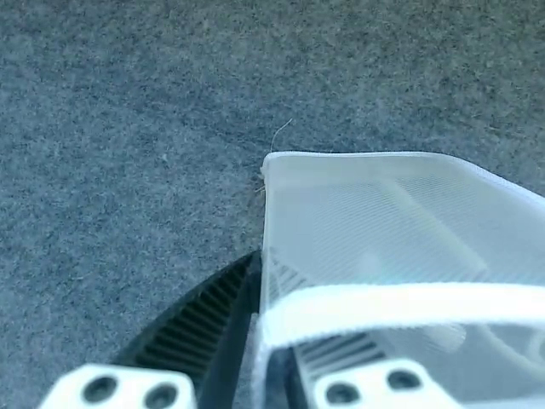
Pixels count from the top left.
| the pouch at (383, 221) z distance from camera | 254 mm. |
| lens-to-spot at pixel (22, 72) distance | 310 mm. |
| camera-to-spot at pixel (416, 388) distance | 73 mm. |
| depth to the spot at pixel (56, 366) | 279 mm. |
